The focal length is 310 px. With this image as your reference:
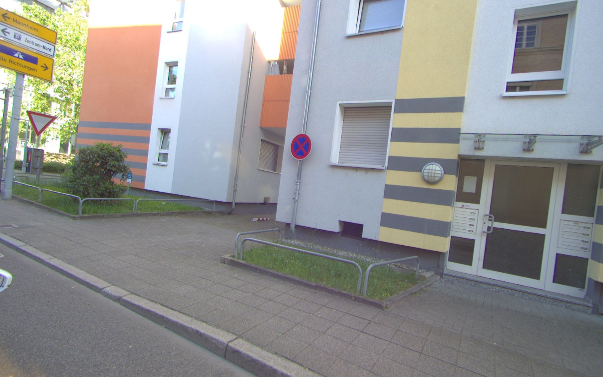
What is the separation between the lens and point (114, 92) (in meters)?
14.9

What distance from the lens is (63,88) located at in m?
31.9

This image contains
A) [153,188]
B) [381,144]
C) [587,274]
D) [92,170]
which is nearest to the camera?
[587,274]

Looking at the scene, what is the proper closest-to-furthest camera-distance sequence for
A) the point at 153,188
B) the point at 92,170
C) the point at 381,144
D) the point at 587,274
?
the point at 587,274 → the point at 381,144 → the point at 92,170 → the point at 153,188

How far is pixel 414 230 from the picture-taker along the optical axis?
5.96 meters

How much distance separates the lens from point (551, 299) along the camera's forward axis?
16.3 ft

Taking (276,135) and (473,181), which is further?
(276,135)

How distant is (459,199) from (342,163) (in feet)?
8.26

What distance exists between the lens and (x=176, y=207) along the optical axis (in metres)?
11.0

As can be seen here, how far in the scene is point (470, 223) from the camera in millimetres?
5894

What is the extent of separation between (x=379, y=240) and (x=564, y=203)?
311 centimetres

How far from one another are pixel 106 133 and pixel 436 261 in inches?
617

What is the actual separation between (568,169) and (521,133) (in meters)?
0.94

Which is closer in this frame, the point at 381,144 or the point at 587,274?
the point at 587,274

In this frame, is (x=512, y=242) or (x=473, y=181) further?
(x=473, y=181)

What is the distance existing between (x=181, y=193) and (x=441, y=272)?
1049 cm

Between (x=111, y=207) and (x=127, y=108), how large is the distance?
274 inches

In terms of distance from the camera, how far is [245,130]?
40.6 ft

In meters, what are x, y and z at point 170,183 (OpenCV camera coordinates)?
(-5.64, -0.56, 13.16)

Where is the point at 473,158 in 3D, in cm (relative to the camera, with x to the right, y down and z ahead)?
(325, -71, 588)

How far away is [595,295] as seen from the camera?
4766mm

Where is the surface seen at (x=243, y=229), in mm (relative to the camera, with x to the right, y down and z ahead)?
(-1805, 938, 9423)

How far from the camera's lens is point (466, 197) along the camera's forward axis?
19.6 feet
